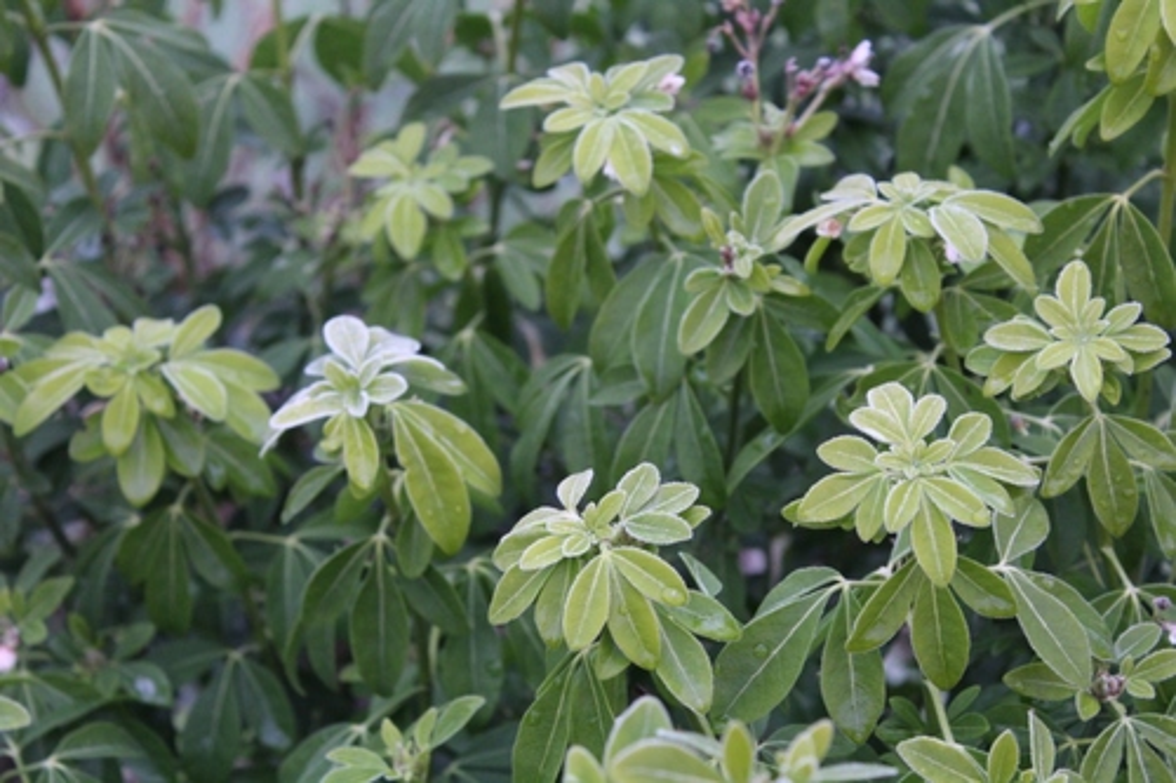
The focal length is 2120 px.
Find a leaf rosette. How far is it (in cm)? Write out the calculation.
Location: (920, 231)
Edges: (786, 222), (1038, 231)
Span in pixels = sqrt((1038 - 786)^2 + (231 - 222)^2) = 252 px
Real span: about 8.9 cm
Depth = focal length * real span / span in pixels = 2120 * 8.9 / 252 = 74.9 cm
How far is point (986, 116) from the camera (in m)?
0.946
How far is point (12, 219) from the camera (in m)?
0.938
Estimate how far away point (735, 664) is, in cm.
71.0
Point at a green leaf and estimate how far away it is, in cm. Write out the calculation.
Location: (852, 678)
Edges: (845, 593), (859, 744)
Span in pixels = sqrt((859 - 845)^2 + (744 - 593)^2) = 152 px
Real span: about 5.1 cm
Depth = focal length * real span / span in pixels = 2120 * 5.1 / 152 = 71.1 cm
